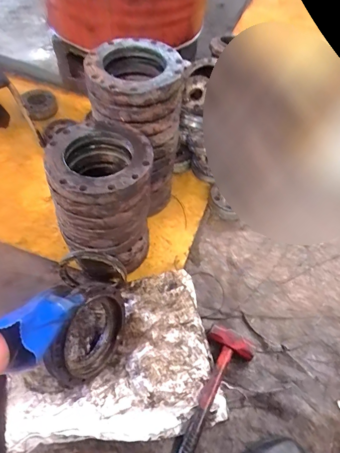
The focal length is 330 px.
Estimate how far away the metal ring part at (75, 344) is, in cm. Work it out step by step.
Edge pixels: (93, 282), (72, 388)
True size ~ 22.3 cm
Size in pixels = sqrt((93 - 72)**2 + (388 - 282)**2) = 108 px
Distance from the camera = focal length * true size / size in pixels = 330 * 22.3 / 108 = 68.1 cm
